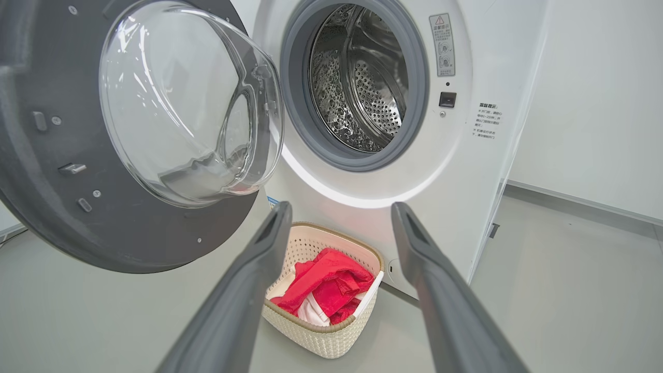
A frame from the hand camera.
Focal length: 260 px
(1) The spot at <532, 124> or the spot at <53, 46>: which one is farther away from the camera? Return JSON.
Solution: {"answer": "spot at <532, 124>"}
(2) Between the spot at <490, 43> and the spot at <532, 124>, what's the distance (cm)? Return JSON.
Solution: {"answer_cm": 60.7}
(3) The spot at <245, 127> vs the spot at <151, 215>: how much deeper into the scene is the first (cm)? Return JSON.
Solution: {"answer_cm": 7.1}
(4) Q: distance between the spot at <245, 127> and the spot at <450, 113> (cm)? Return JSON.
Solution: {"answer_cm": 28.9}
